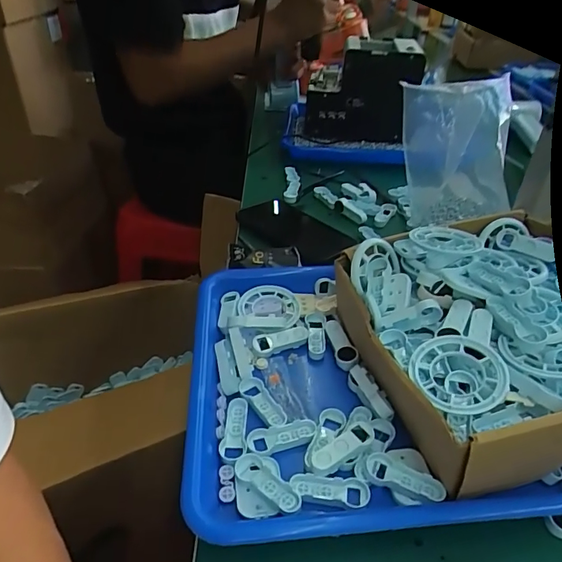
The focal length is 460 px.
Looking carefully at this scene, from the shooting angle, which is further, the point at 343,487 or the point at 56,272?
the point at 56,272

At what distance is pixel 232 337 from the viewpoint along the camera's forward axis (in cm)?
38.6

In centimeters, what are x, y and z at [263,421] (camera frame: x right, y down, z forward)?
(-1.2, 10.1, 32.9)

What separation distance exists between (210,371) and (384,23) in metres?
1.817

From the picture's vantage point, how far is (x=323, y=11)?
2.143 feet

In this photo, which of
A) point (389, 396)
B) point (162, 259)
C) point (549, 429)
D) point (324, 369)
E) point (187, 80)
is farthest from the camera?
point (162, 259)

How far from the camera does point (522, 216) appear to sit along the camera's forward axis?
0.397 meters

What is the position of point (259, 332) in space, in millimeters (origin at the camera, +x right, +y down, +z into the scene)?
(-18, 43, 389)

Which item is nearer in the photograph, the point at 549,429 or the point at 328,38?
the point at 549,429

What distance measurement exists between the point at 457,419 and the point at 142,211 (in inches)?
33.39

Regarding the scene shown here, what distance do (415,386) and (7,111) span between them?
127.3cm

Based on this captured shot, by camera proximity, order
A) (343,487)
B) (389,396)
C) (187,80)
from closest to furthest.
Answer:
1. (343,487)
2. (389,396)
3. (187,80)

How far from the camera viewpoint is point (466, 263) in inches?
14.02

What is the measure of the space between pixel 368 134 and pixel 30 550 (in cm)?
66.0

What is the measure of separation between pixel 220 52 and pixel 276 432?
1.862 feet

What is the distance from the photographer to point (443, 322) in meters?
0.324

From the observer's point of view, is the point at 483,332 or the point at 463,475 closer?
the point at 463,475

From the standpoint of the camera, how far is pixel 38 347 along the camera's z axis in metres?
0.764

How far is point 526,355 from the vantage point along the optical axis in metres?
0.294

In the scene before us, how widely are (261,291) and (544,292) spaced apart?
0.233 meters

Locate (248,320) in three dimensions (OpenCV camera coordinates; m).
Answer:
(-0.027, 0.033, 0.386)

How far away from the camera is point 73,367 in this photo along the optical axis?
812mm

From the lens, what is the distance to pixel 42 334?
0.756m
